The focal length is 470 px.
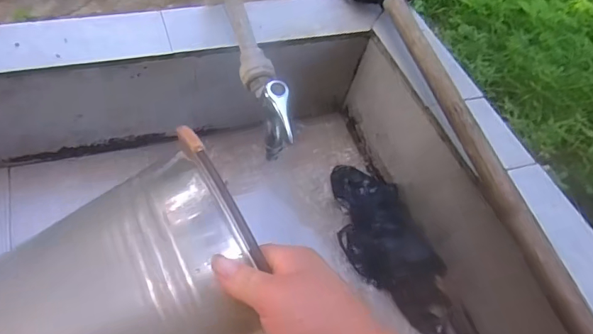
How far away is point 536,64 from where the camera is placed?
1869 millimetres

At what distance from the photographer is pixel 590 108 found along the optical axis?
178.7 cm

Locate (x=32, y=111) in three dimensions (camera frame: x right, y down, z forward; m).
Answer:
(-0.371, -0.078, 0.619)

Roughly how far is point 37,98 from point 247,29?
310mm

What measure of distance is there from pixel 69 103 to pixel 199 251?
1.375 ft

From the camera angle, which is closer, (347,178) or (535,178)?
(535,178)

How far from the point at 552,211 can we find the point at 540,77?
142.2cm

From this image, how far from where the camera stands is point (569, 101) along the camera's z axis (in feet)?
5.947

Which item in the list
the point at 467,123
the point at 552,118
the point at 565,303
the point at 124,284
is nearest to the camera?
the point at 124,284

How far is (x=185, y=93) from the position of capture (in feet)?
2.277

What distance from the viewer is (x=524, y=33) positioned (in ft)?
6.522

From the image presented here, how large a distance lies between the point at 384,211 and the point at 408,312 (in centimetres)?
14.3

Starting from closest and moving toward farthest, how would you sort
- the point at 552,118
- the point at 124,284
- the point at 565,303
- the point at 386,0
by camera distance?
the point at 124,284
the point at 565,303
the point at 386,0
the point at 552,118

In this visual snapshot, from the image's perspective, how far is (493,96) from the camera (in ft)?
6.484

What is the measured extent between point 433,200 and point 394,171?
89 millimetres

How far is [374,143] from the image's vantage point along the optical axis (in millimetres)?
789

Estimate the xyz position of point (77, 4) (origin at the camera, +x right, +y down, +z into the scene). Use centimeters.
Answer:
(-98.6, -73.3, 200.4)

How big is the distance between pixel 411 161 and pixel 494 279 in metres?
0.193

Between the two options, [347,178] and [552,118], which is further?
[552,118]

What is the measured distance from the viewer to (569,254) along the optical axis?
56.3 centimetres

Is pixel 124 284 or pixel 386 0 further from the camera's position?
pixel 386 0

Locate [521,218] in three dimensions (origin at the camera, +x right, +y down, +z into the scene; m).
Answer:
(0.232, 0.054, 0.526)

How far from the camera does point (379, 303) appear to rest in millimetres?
684
